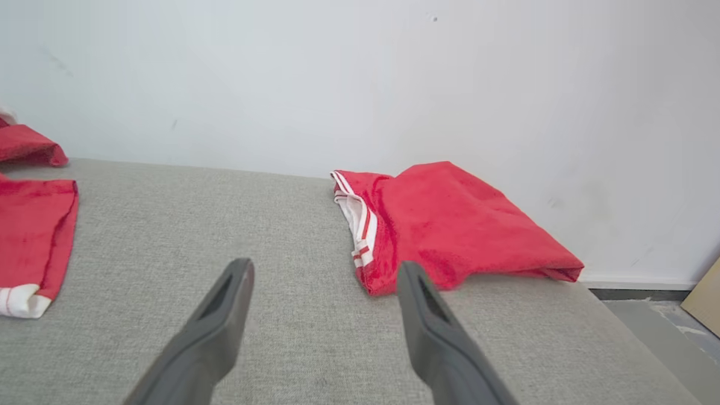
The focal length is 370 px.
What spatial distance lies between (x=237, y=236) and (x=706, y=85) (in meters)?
0.888

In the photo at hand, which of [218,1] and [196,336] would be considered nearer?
[196,336]

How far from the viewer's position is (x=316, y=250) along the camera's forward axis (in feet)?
0.964

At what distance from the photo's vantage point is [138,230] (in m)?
0.268

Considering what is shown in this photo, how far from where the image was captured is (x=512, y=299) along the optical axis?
11.90 inches

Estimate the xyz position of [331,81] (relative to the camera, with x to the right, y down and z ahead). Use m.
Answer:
(-0.046, -0.184, 0.589)

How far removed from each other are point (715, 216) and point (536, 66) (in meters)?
0.628

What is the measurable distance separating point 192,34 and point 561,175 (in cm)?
68.6

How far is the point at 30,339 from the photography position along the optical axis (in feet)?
0.551

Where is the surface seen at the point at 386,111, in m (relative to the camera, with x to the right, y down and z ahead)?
(0.039, -0.146, 0.626)

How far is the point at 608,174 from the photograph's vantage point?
768 mm

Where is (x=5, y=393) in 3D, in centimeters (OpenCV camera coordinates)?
(-16.5, 8.8, 14.3)

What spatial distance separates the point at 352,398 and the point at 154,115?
1.759 ft

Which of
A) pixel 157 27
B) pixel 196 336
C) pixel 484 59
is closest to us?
pixel 196 336

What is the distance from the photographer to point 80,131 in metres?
0.538

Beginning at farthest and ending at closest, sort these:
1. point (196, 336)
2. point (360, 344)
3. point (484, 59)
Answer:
point (484, 59), point (360, 344), point (196, 336)

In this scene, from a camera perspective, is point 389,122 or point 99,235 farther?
point 389,122

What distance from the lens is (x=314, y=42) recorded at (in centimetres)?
56.3

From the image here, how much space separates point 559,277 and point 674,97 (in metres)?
0.602

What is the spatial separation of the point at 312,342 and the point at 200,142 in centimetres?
47.0

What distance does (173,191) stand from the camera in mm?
341

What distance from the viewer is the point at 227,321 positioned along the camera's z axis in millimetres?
82
